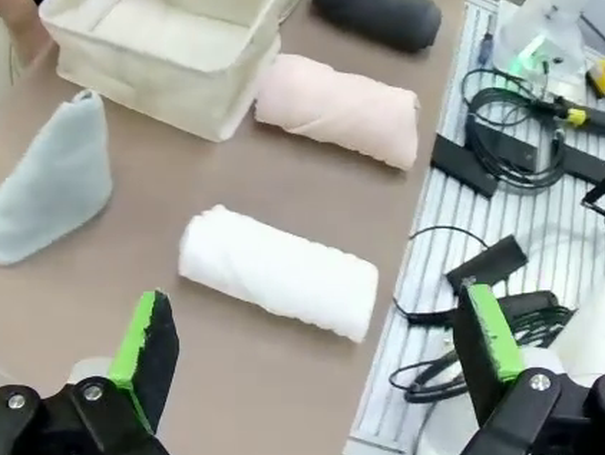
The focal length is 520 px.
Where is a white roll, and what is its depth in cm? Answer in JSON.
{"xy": [257, 263], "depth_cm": 53.8}
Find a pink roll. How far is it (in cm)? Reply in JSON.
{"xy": [321, 104], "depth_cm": 65.3}
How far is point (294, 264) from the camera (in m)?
0.544
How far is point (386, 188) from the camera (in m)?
0.690
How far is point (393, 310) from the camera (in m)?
0.755
